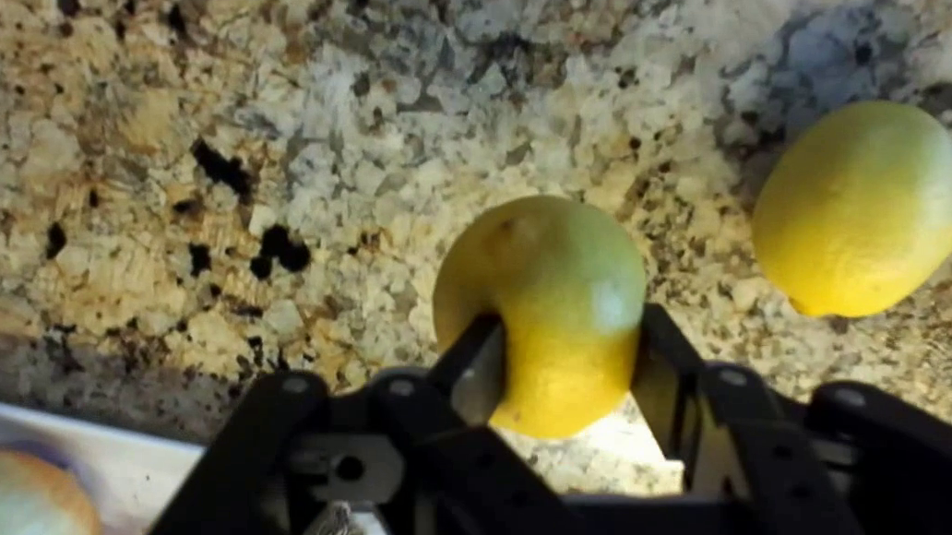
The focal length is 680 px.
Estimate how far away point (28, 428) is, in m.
0.305
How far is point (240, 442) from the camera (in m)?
0.106
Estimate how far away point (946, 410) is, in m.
0.267
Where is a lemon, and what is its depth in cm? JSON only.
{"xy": [862, 210], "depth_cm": 19.8}
